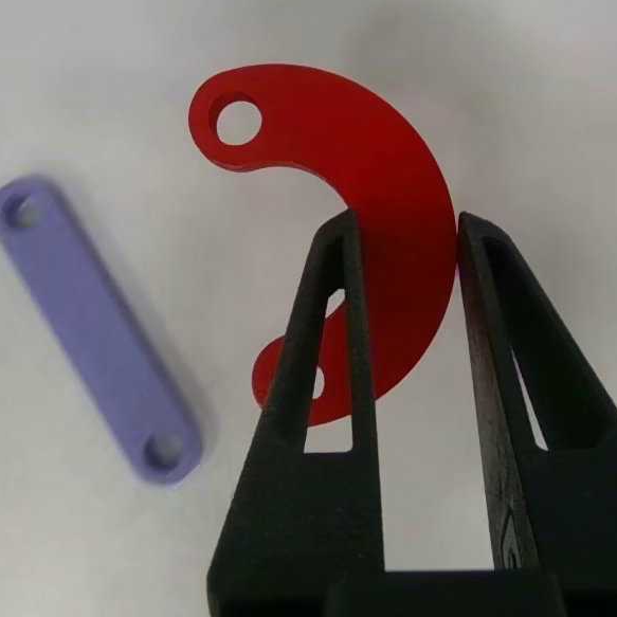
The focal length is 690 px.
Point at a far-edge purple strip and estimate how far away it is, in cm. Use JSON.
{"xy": [94, 333], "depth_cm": 17.7}
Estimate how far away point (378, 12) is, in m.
0.179
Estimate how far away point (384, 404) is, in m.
0.174
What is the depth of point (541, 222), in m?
0.173
